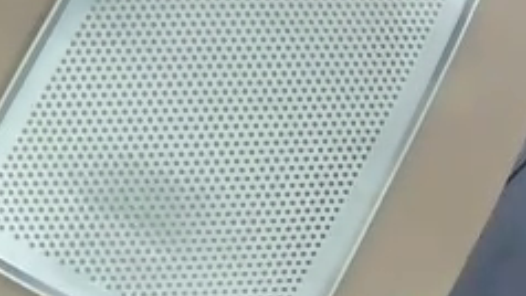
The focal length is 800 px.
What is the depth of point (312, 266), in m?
0.631
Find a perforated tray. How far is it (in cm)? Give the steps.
Pixel: (177, 175)
Edges: (49, 16), (381, 198)
Span in the image = sqrt((381 - 49)^2 + (198 - 16)^2) = 379 px
Actual span: about 30.8 cm
Distance = focal length * actual span / span in the image = 800 * 30.8 / 379 = 65.0 cm
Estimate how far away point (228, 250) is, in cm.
63.1
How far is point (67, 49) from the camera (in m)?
0.639
